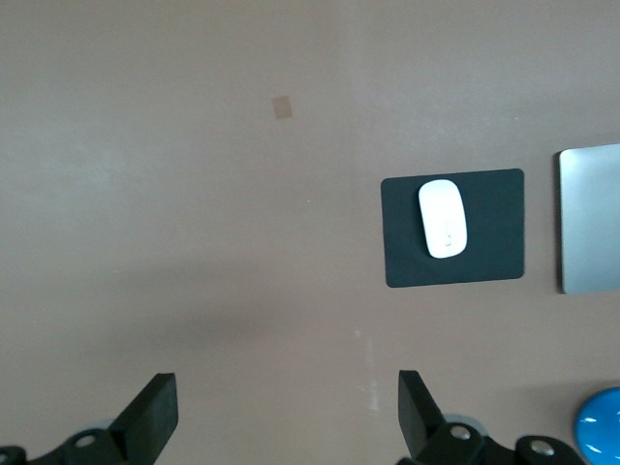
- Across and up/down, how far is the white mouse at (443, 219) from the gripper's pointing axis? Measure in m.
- Shift 0.193 m right and 0.054 m up.
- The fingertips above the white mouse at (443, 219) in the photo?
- No.
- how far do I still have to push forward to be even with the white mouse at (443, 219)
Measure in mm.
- Estimated 372 mm.
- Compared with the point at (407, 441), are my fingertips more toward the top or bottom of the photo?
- The fingertips are closer to the top edge than the point at (407, 441).
